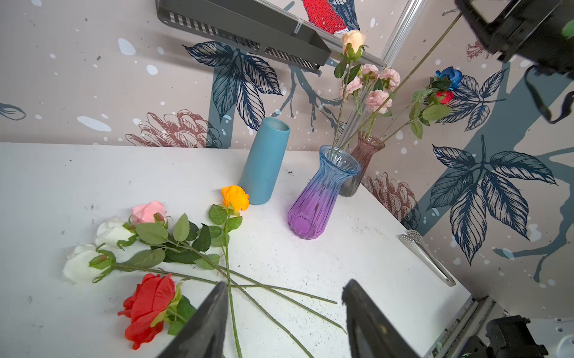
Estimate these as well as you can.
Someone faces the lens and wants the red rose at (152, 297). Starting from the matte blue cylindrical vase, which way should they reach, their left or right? right
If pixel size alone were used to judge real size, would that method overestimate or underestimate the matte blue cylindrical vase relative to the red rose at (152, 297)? underestimate
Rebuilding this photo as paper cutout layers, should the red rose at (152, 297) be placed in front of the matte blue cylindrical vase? yes
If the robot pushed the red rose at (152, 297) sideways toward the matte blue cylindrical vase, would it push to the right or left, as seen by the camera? right
